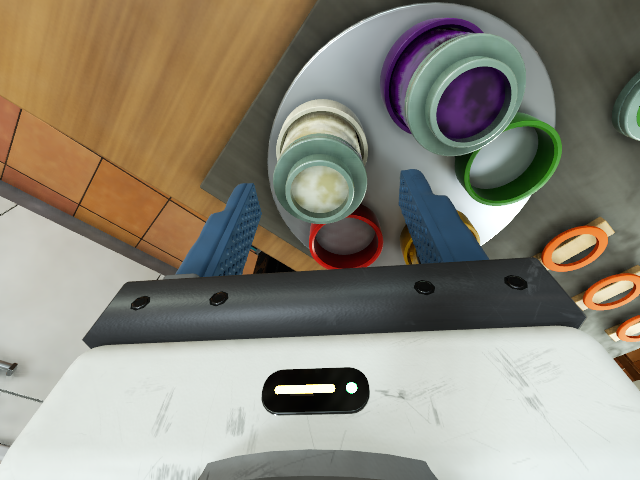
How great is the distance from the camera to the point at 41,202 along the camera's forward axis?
1.343 m

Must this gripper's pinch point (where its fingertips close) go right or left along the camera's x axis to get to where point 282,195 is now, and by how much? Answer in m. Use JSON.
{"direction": "left", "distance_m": 0.027}

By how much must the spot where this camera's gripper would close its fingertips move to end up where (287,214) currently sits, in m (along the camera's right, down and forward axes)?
(-0.034, 0.002, 0.113)

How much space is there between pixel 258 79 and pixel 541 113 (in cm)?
21.2

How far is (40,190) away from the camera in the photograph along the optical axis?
131.7cm

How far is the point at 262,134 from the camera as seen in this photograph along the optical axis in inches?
9.57

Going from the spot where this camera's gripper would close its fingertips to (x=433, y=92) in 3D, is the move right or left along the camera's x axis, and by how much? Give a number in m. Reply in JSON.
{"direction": "right", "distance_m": 0.050}

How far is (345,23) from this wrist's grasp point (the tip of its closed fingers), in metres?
0.124

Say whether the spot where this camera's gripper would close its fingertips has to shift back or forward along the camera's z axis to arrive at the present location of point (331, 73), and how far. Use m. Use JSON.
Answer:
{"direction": "forward", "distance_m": 0.043}

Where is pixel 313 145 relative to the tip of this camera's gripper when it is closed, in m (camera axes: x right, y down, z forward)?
(-0.008, -0.027, 0.003)

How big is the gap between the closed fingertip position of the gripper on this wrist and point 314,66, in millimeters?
102

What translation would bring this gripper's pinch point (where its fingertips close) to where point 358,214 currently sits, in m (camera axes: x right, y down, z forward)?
(0.028, 0.004, 0.088)

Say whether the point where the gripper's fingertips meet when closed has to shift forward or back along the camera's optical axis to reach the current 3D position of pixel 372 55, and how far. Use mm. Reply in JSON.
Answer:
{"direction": "forward", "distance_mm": 36}

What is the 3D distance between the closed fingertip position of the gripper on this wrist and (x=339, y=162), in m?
0.019

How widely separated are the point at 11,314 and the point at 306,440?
142.1 cm

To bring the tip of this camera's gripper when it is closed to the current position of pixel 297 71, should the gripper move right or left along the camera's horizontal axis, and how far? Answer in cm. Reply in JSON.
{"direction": "left", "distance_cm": 2.0}

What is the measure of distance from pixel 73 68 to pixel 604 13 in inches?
14.73

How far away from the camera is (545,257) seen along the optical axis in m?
0.300

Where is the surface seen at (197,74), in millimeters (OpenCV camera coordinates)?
(-94, -127, 228)

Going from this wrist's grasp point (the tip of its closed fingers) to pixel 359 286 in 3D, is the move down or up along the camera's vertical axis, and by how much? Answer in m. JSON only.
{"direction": "down", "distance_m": 0.037}
